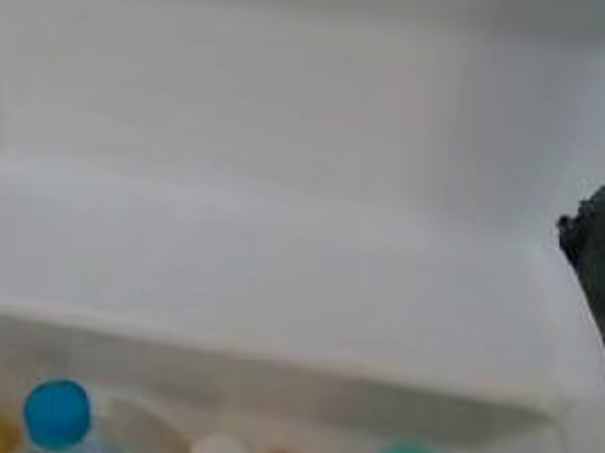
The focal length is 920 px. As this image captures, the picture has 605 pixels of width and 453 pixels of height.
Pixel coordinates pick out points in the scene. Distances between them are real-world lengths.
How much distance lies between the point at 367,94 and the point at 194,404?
19.6cm

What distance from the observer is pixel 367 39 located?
12.77 inches

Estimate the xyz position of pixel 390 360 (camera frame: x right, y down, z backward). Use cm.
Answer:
(3.0, 4.7, -32.4)

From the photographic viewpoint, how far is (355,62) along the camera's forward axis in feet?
1.086

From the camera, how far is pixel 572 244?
10.6cm

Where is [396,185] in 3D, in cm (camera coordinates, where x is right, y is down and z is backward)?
(3.6, -1.6, -35.9)

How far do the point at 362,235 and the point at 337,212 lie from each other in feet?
0.044

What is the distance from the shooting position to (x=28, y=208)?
1.168ft

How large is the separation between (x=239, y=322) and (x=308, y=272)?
36 mm

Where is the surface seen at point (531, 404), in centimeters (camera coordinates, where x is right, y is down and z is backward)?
(7.8, 6.1, -32.7)

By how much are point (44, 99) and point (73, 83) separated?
1.6 centimetres

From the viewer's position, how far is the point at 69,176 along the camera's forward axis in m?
0.368

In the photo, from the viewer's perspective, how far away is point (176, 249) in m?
0.348

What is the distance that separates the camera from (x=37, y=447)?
44.9cm

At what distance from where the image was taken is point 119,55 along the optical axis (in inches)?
13.32

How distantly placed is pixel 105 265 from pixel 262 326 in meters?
0.064

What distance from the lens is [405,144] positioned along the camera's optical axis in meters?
0.349

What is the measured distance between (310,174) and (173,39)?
76mm
